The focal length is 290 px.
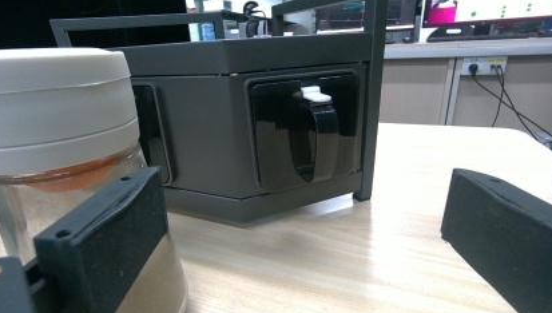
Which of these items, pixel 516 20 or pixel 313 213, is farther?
pixel 516 20

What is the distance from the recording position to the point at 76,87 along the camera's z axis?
54 millimetres

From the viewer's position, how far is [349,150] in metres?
0.132

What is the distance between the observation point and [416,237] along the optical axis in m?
0.120

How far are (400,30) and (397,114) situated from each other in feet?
2.238

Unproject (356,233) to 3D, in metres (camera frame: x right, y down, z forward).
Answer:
(0.035, 0.033, 0.125)

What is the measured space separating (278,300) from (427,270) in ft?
0.176

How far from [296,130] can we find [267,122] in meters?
0.012

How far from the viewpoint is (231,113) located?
0.358 feet

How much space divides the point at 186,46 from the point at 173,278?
8.0cm

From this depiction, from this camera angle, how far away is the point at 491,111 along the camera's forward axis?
4.110 feet

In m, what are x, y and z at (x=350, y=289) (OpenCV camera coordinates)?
(0.025, 0.044, 0.096)

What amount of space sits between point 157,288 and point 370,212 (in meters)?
0.103

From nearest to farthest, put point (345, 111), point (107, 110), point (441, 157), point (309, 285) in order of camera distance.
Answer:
1. point (107, 110)
2. point (309, 285)
3. point (345, 111)
4. point (441, 157)

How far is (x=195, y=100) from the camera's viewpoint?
11.5cm

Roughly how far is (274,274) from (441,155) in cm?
15.9

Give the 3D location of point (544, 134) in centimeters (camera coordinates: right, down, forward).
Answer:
(108.1, -8.9, 115.5)

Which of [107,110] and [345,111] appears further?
[345,111]

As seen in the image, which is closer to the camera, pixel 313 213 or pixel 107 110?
pixel 107 110

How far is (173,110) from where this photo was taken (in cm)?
12.2

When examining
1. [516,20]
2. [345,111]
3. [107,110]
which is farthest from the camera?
[516,20]

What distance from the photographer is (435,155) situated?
203 millimetres

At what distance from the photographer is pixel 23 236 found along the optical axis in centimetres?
6.1
